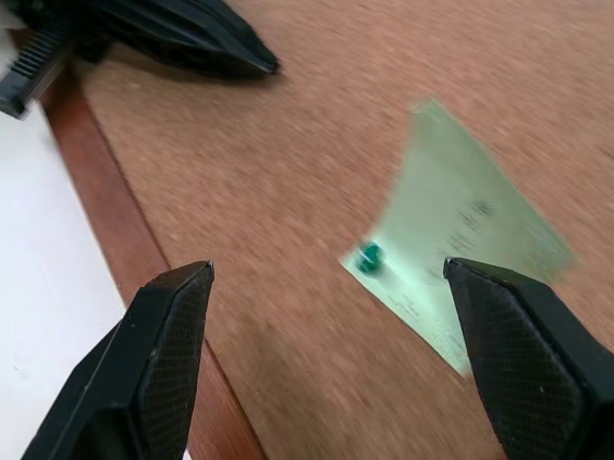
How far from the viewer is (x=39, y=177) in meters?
0.172

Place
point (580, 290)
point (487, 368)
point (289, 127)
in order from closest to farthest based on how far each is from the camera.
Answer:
point (487, 368) → point (580, 290) → point (289, 127)

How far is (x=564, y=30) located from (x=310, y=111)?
0.425ft

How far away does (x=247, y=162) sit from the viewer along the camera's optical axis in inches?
6.51

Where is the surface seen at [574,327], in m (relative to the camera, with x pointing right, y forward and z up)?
(0.043, 0.070, -0.016)

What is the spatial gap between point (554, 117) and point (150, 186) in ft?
0.541

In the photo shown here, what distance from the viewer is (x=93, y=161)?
16.4cm

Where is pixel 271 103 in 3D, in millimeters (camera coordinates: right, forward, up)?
(-15, 180, 53)

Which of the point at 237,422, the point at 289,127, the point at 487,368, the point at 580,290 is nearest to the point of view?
the point at 487,368

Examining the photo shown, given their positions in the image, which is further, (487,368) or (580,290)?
(580,290)

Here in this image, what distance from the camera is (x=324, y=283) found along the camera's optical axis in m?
0.144

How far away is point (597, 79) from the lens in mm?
191

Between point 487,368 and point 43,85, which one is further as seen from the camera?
point 43,85

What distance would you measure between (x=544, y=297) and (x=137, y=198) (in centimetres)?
13.4

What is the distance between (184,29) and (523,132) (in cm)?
14.1

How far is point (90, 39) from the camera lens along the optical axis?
17.9 cm

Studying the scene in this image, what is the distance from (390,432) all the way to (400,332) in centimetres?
3.0

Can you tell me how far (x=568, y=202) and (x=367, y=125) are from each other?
8.0 cm

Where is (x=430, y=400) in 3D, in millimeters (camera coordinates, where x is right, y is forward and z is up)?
(37, 128, -51)

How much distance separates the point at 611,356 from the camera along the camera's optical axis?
65 millimetres

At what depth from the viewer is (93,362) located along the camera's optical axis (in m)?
0.062

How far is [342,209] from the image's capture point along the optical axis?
0.516 ft

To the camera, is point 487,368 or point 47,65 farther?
point 47,65
